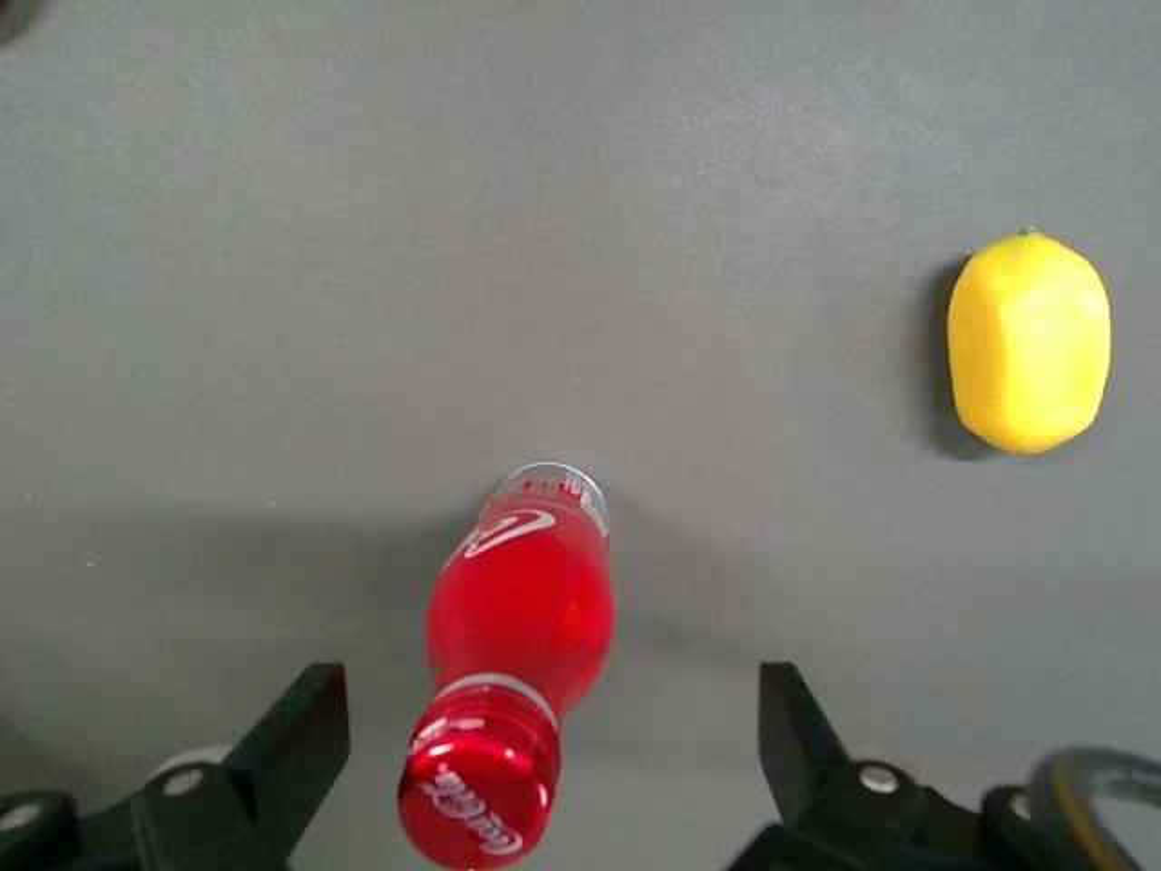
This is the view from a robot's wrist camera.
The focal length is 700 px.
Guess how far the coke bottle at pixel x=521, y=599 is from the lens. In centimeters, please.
approx. 16.3cm
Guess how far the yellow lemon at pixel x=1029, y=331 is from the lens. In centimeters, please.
approx. 24.8cm
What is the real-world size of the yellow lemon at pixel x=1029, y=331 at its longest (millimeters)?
approx. 83mm
